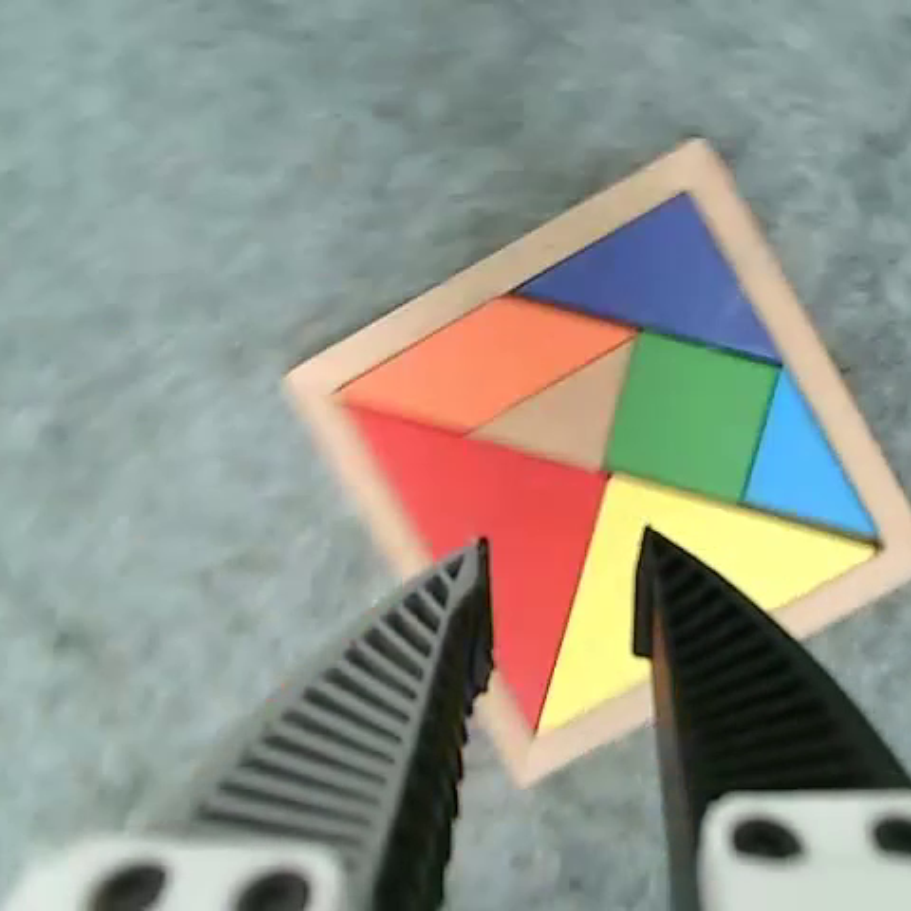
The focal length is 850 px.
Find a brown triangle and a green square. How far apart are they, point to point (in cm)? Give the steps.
Brown triangle: pixel (564, 420), depth ≈ 21.4 cm
Green square: pixel (691, 416), depth ≈ 21.3 cm
Offset across the image ≈ 3.2 cm
Depth offset = 21.4 − 21.3 = 0.1 cm
Straight-line distance = √(offset across the image² + depth offset²) = √(3.2² + 0.1²) = 3.2 cm
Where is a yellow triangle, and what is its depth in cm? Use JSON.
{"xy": [743, 545], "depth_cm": 21.4}
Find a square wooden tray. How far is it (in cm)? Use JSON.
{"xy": [310, 390], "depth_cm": 21.6}
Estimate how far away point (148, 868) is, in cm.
7.1
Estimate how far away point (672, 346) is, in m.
0.213
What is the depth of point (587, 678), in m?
0.216
